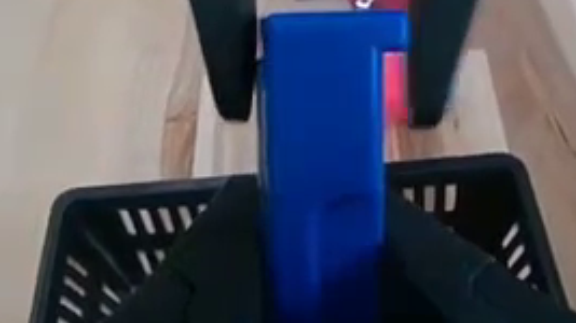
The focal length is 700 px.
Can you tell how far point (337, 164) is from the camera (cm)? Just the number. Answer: 7.8
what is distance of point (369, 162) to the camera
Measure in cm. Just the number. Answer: 7.8
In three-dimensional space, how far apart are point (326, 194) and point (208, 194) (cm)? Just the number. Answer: 15.8
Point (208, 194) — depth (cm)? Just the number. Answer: 23.3
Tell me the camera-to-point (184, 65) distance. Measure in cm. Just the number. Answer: 33.2
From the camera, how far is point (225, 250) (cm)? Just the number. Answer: 8.0
